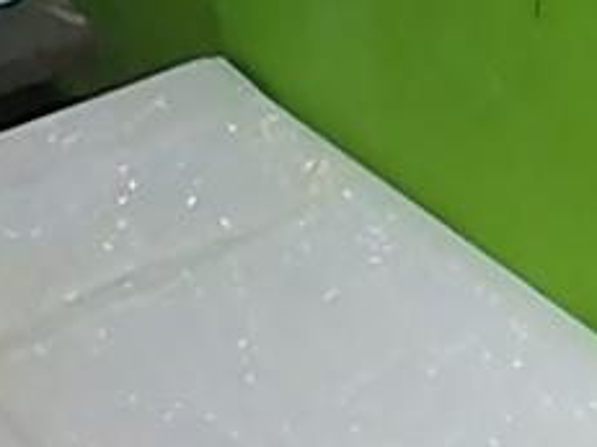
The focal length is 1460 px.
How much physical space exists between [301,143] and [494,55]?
178mm

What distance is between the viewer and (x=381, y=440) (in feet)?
2.429

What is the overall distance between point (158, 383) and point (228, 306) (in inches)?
2.79

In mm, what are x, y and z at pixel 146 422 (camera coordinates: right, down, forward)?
(-75, 98, 742)

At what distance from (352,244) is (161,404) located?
15.9 centimetres

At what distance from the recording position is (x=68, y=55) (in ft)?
3.347

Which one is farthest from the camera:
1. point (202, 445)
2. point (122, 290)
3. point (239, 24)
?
point (239, 24)

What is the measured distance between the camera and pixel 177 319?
806mm

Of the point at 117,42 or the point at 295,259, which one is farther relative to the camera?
the point at 117,42

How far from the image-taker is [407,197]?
897 mm

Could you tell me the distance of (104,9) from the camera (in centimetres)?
103.3

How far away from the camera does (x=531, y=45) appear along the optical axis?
77.4cm

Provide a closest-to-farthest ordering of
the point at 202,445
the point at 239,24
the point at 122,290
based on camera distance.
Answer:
1. the point at 202,445
2. the point at 122,290
3. the point at 239,24

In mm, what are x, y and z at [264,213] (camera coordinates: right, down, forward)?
(-19, -6, 869)

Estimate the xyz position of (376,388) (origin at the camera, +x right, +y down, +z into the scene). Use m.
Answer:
(0.041, 0.086, 0.765)

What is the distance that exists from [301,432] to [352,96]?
0.881ft

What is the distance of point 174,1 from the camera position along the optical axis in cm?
101.5

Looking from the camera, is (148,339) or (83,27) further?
(83,27)

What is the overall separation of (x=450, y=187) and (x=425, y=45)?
3.52 inches

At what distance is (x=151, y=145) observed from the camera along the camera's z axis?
2.967 feet

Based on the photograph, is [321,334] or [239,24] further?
[239,24]

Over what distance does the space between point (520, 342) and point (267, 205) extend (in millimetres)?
178

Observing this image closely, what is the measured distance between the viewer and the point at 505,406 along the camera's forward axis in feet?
2.497
